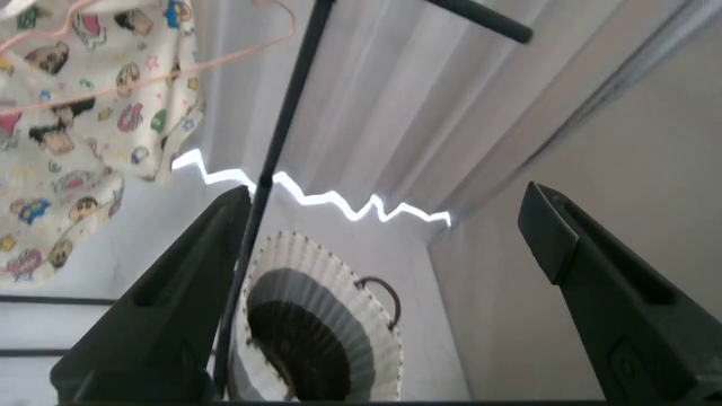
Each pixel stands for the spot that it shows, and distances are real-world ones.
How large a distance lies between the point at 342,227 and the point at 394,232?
9.99 inches

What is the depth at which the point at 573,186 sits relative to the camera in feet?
3.801

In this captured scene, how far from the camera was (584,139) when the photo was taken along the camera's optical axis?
3.733 ft

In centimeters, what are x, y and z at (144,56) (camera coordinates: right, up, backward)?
(-31.7, 21.6, -54.0)

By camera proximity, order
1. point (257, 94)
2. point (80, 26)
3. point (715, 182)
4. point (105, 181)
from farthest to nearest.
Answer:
1. point (257, 94)
2. point (715, 182)
3. point (105, 181)
4. point (80, 26)

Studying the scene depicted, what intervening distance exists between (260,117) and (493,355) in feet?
3.962

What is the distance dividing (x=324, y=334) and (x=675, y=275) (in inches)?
36.31

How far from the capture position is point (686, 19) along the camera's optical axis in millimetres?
925

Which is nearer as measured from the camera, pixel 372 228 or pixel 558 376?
pixel 558 376

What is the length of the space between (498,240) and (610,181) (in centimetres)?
44.2

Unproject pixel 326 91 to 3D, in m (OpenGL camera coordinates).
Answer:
(-0.103, 0.362, -1.201)

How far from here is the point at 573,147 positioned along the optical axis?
46.06 inches

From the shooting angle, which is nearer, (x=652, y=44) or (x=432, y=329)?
(x=652, y=44)

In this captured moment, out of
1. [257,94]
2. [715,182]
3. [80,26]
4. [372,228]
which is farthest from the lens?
[372,228]

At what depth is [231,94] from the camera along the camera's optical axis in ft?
3.911

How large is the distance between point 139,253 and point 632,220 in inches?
59.59

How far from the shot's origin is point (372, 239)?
160.9cm

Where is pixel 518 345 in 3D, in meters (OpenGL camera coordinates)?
(0.557, -0.499, -1.253)

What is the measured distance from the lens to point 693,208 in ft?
2.869

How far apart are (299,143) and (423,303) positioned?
84.4 cm

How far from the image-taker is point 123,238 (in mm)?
1212

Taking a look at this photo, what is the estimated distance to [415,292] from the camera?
156.6cm

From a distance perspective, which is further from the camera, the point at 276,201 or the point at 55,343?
the point at 276,201
